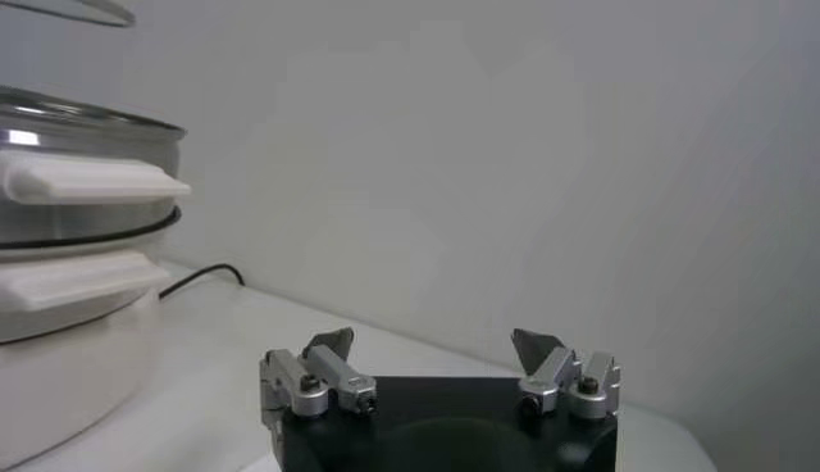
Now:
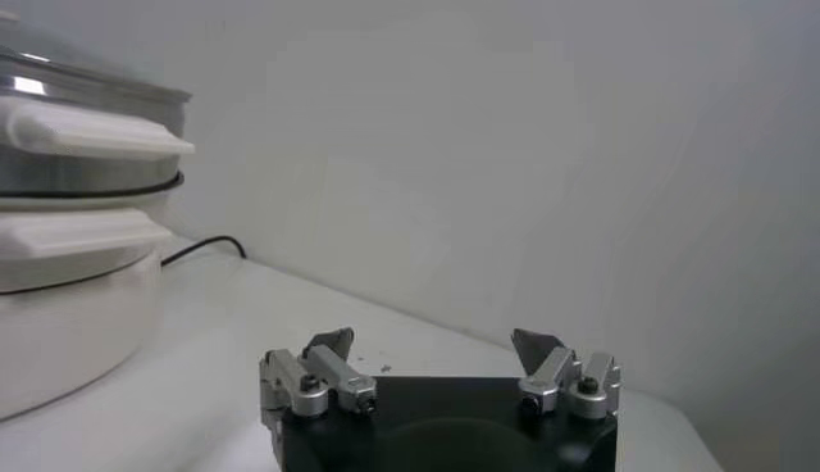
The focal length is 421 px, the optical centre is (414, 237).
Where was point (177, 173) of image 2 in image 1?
[174, 209]
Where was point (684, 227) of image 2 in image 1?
[680, 239]
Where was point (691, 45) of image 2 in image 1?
[676, 61]
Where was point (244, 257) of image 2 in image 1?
[242, 284]
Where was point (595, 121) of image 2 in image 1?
[585, 137]
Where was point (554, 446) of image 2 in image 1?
on the gripper
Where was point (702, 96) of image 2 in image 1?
[690, 110]
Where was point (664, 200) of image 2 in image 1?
[658, 213]
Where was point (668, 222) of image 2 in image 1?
[663, 235]
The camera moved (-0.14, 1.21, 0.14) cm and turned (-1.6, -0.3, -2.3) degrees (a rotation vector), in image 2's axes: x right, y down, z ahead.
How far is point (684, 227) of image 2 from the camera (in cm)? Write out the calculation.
In image 1: (680, 239)
Lens distortion: small
Without the rotation = (680, 239) rotated by (1.6, 0.3, 2.3) degrees = (683, 238)
Parallax in y = 238 − 227 = 11 px
Pixels from centre = 238 − 237 = 1 px
Depth = (focal length × move down − pixels from centre × move ahead) / parallax = (421 × 1.21 − 1 × 0.14) / 11 = (509.41 − 0.14) / 11 = 509.27 / 11 = 46.3 cm
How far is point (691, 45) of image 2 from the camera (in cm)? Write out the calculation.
In image 1: (676, 61)
Lens distortion: small
Without the rotation = (676, 61) rotated by (1.6, 0.3, 2.3) degrees = (689, 57)
Parallax in y = 57 − 45 = 12 px
Pixels from centre = 57 − 237 = -180 px
Depth = (focal length × move down − pixels from centre × move ahead) / parallax = (421 × 1.21 − (-180) × 0.14) / 12 = (509.41 − (-25.2)) / 12 = 534.61 / 12 = 44.6 cm
